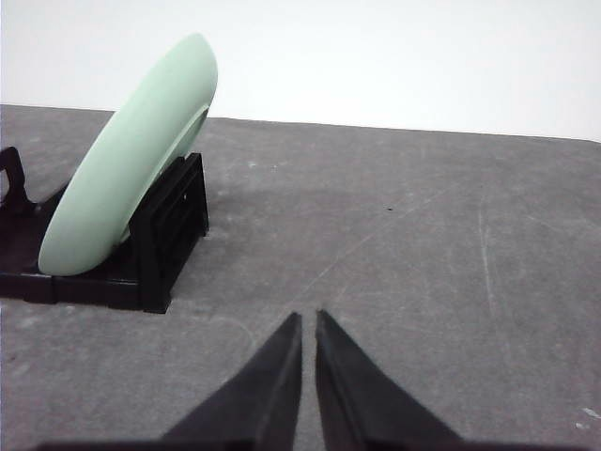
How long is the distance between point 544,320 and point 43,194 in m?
0.482

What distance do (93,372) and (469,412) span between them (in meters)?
0.223

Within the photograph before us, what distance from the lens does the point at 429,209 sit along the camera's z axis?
456 mm

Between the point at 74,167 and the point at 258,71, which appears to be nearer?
the point at 74,167

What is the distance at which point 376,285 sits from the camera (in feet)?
1.119

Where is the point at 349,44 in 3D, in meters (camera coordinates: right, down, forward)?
(0.062, -0.271, 0.643)

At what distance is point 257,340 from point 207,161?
321mm

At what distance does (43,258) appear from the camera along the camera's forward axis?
0.804 ft

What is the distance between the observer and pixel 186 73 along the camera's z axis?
24.9 centimetres

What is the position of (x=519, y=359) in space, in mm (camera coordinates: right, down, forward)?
(138, 88, 280)

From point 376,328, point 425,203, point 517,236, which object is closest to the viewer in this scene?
point 376,328

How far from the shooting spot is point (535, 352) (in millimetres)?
285

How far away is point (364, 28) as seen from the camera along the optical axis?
0.631 m

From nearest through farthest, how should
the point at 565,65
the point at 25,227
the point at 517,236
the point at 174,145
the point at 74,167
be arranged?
the point at 174,145 → the point at 25,227 → the point at 517,236 → the point at 74,167 → the point at 565,65

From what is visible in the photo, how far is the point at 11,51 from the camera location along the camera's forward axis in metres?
0.680

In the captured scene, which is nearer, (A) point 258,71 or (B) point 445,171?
(B) point 445,171

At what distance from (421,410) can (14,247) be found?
38.4 centimetres

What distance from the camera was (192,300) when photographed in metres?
0.319

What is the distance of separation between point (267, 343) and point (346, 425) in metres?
0.032

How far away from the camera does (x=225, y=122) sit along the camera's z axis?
683mm

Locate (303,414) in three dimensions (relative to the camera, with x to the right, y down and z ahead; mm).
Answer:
(-3, 107, 239)

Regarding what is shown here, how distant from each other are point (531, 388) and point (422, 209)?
0.227 m

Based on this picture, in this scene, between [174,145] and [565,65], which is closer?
[174,145]
